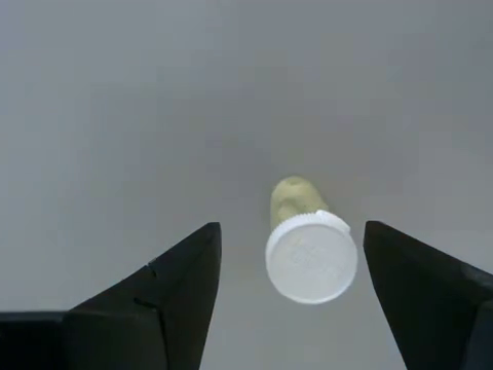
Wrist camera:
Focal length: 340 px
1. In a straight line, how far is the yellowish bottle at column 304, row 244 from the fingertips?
about 16 mm
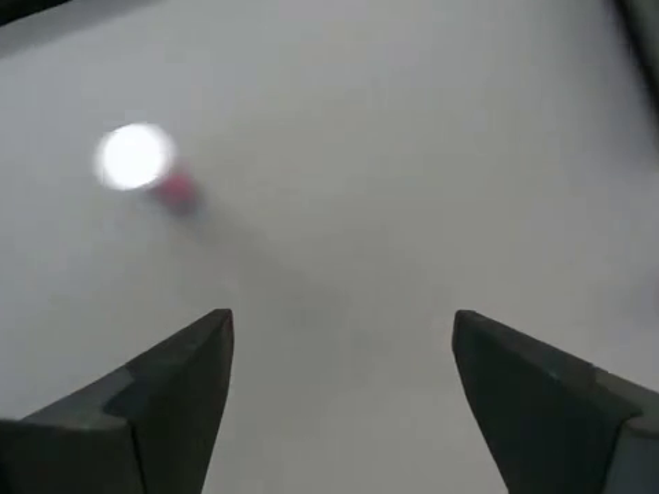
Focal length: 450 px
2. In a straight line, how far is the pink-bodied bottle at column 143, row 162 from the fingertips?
about 104 mm
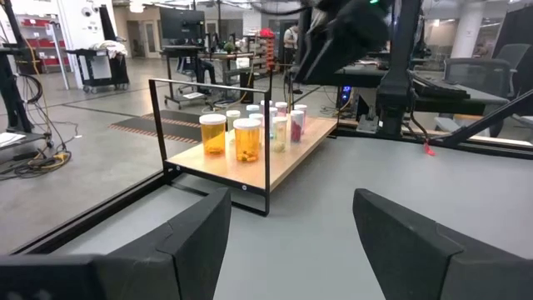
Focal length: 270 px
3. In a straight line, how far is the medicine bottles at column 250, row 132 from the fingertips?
about 339 mm
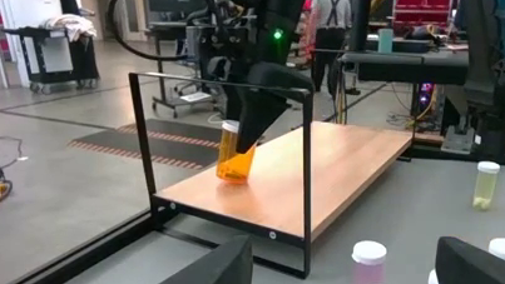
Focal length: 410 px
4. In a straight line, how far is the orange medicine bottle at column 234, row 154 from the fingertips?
about 393 mm
